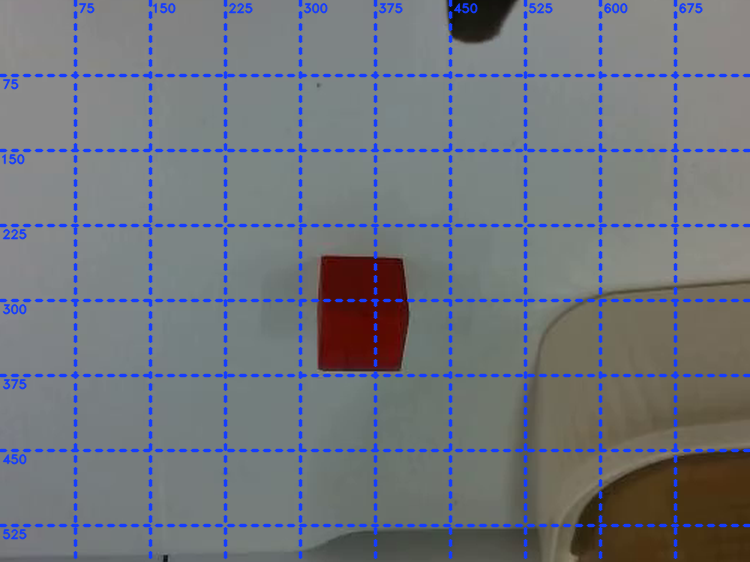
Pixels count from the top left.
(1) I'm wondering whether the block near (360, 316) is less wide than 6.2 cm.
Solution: yes
